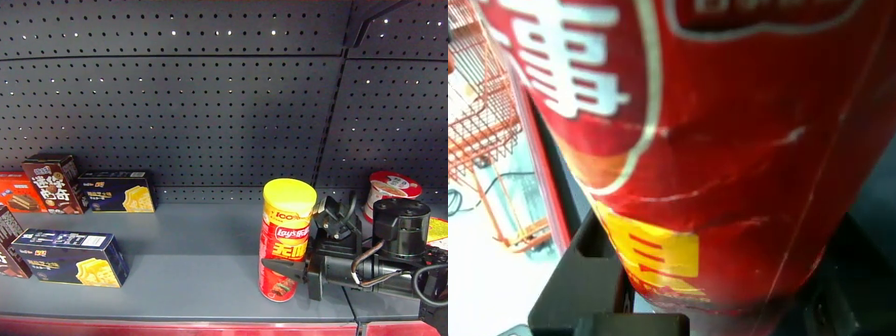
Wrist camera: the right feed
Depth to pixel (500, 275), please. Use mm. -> 1166 mm
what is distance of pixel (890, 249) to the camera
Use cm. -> 18.3 cm
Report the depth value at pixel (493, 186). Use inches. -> 54.9 in
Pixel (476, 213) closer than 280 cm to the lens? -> yes
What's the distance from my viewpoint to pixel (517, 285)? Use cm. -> 113.0 cm
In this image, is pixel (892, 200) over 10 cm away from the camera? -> yes
